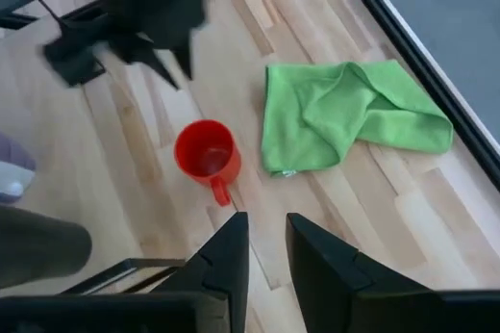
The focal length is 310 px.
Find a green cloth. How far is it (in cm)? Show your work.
Pixel: (345, 102)
Opposite edges: (264, 119), (443, 113)
Size in the image = √((443 − 264)² + (119 − 113)²) = 179 px
Real size ≈ 27.1 cm
Distance from the camera = focal length × real size / size in the image = 310 × 27.1 / 179 = 46.9 cm
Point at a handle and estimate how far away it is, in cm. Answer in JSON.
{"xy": [219, 188], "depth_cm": 45.0}
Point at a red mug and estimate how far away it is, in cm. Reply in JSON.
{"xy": [206, 153], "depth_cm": 51.5}
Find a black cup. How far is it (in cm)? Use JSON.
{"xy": [8, 246], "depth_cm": 23.8}
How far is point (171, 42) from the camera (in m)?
0.234
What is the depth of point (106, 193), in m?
0.372
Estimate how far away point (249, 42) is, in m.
0.574
